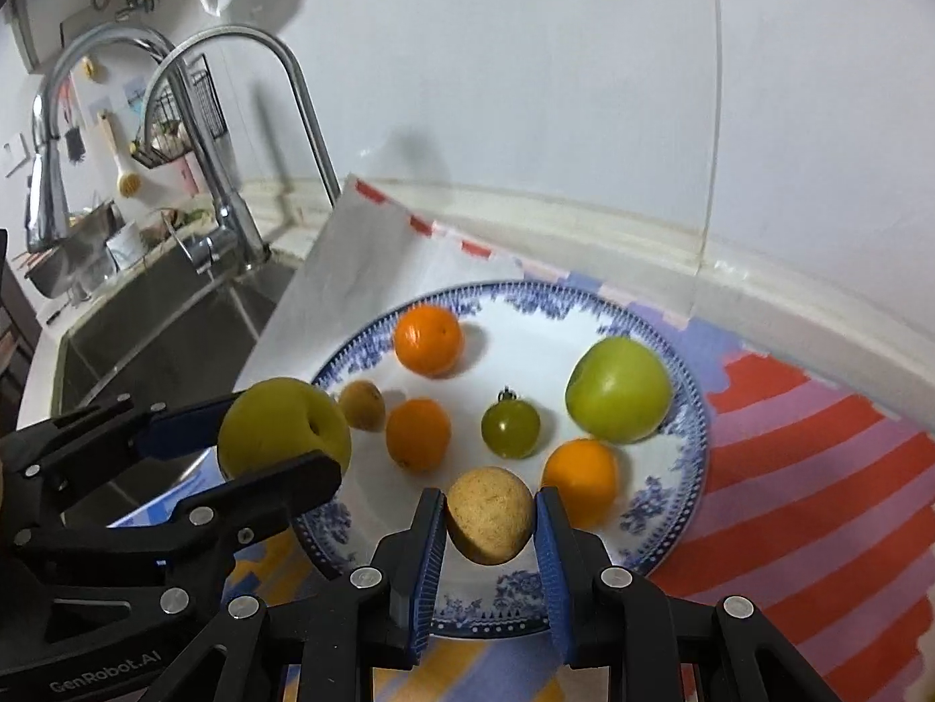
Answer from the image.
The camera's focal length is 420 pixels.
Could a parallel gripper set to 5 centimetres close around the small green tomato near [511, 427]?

yes

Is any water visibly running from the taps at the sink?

No, no water is visibly running from the taps.

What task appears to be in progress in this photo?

Pieces of fruit are apparently being moved onto or off a plate by two grippers.

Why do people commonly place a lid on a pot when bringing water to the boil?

A lid traps heat, so the water boils sooner.

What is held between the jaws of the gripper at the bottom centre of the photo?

A small, round, tan fruit

